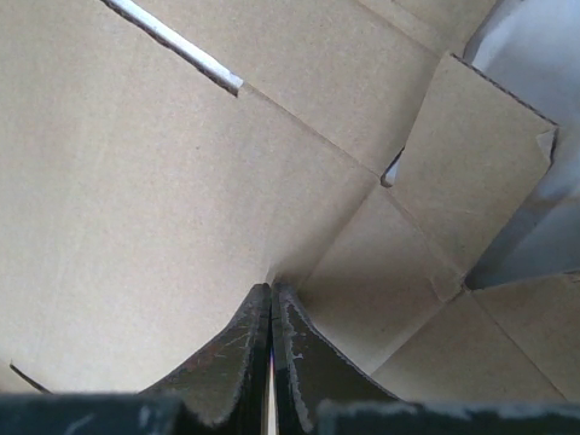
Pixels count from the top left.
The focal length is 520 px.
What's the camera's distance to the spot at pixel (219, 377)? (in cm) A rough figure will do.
That's 8 centimetres.
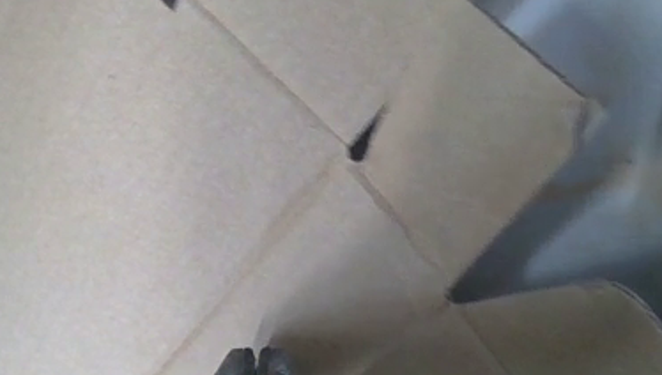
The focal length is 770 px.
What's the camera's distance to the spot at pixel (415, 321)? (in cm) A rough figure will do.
That's 13 centimetres.
